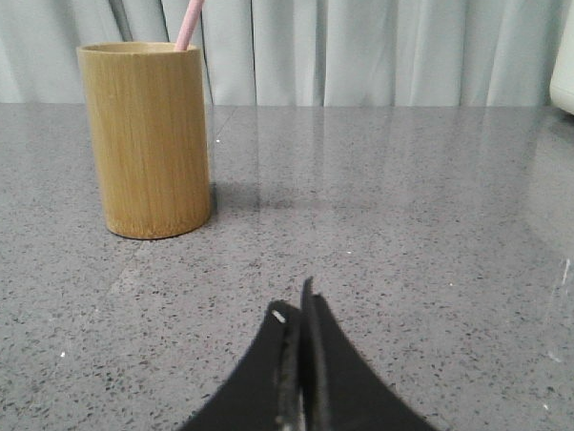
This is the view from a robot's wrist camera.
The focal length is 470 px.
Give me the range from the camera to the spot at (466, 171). About 47.4 cm.
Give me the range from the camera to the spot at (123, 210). About 33.6 cm.
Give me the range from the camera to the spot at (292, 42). About 72.3 cm.
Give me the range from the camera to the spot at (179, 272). About 30.5 cm.
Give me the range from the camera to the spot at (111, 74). About 29.5 cm.
